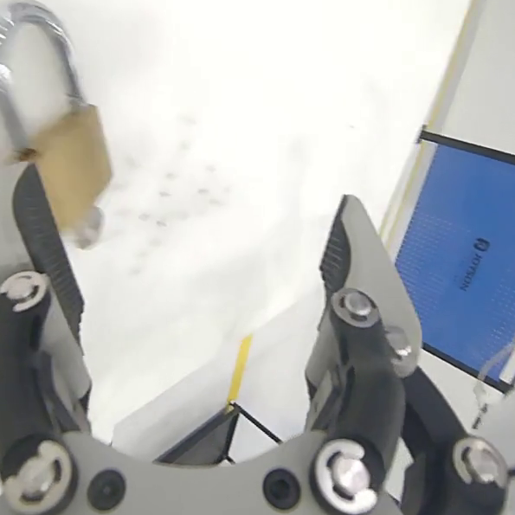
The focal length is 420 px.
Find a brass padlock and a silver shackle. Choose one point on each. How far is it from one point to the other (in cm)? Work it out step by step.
Brass padlock: at (69, 154), depth: about 15.7 cm
Silver shackle: at (16, 14), depth: about 13.2 cm
Gap in the image plane: about 4.4 cm
Depth gap = 15.7 - 13.2 = 2.5 cm
Total distance = sqrt(gap in the image plane^2 + depth gap^2) = sqrt(4.4^2 + 2.5^2) = 5.1 cm
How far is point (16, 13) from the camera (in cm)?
13.2
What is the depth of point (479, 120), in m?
2.77
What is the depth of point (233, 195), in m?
0.28
